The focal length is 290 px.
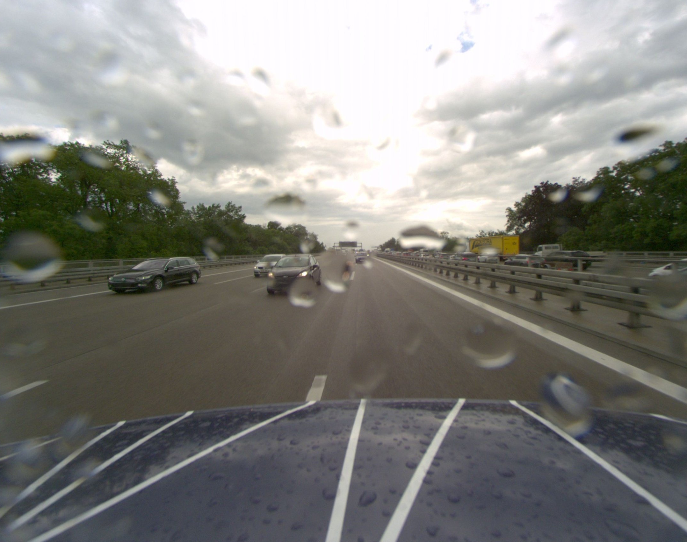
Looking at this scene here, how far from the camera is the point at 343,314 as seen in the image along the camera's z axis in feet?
25.2

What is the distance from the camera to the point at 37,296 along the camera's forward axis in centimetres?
1418

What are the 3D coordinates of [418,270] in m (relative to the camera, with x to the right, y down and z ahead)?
(5.44, -0.05, 20.51)

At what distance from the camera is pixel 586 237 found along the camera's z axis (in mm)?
44496

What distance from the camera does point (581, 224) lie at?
55.0 m

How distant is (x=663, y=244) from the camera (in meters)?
35.6

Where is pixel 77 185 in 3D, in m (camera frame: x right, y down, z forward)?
(-29.79, -9.81, 34.62)

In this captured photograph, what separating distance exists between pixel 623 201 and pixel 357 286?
5011cm

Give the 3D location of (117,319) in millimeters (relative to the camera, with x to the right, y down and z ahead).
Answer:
(-6041, 1280, 8384)

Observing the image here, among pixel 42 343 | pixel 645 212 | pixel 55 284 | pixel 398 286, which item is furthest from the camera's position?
pixel 645 212

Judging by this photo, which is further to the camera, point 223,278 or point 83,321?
point 223,278

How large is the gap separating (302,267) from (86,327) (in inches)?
273

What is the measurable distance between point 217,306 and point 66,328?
335 centimetres

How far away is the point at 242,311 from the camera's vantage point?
8799mm

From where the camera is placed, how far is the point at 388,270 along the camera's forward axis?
22.8 meters

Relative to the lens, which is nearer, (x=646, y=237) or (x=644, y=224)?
(x=644, y=224)

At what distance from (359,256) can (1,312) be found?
97.9ft

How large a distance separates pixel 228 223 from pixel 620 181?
61.4 meters

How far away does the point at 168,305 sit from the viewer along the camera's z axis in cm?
1037

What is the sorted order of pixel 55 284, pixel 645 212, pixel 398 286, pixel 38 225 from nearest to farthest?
pixel 398 286, pixel 55 284, pixel 38 225, pixel 645 212

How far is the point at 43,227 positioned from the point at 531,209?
7491 centimetres

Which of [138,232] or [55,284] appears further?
[138,232]

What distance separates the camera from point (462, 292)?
1004 cm
